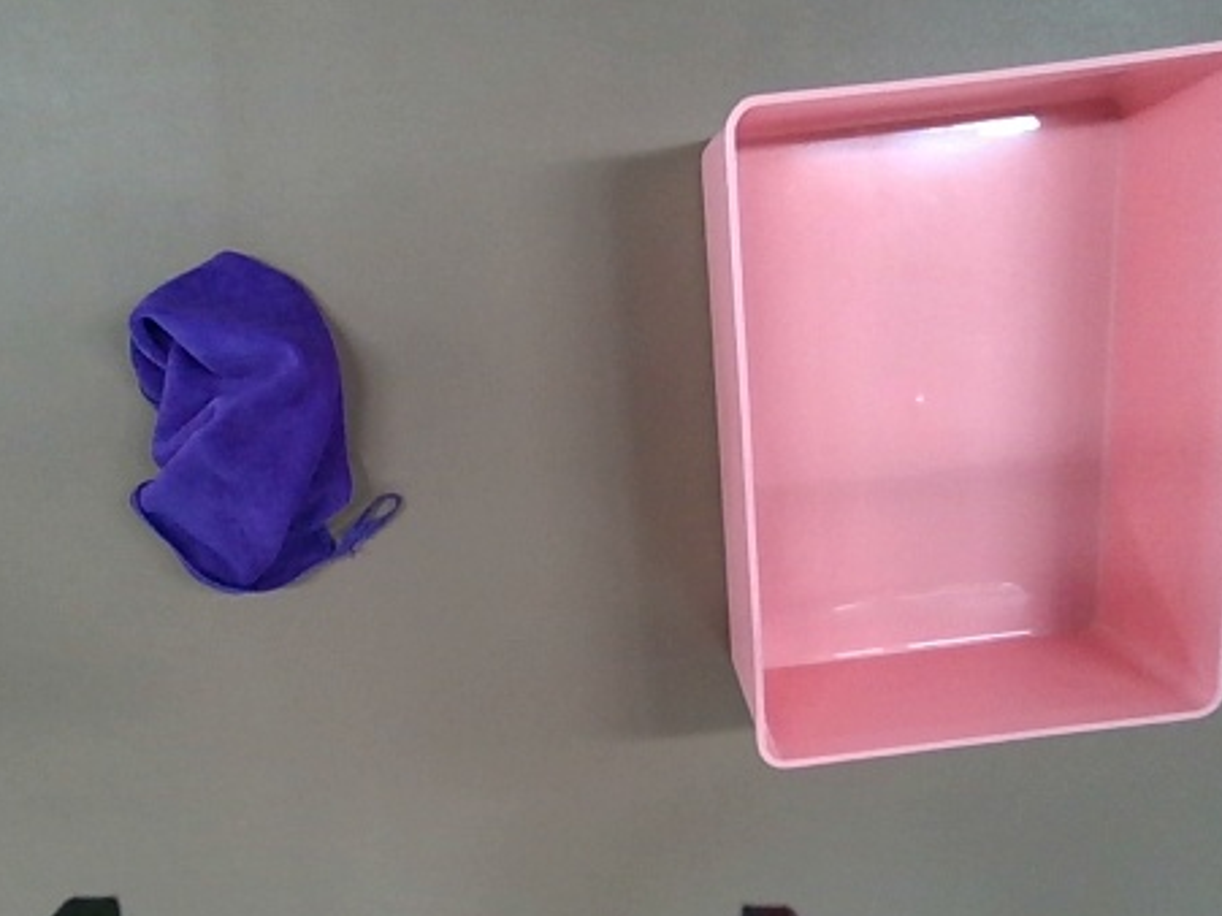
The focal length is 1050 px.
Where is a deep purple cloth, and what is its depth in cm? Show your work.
Position in the image: (237, 364)
Edge pixels: (174, 281), (297, 576)
Size in pixels = √((297 − 174)² + (576 − 281)²) = 320 px
Real size ≈ 16.9 cm
Depth = focal length × real size / size in pixels = 1050 × 16.9 / 320 = 55.5 cm
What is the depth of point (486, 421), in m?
0.58
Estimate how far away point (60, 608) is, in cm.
60.6
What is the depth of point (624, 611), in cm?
61.4
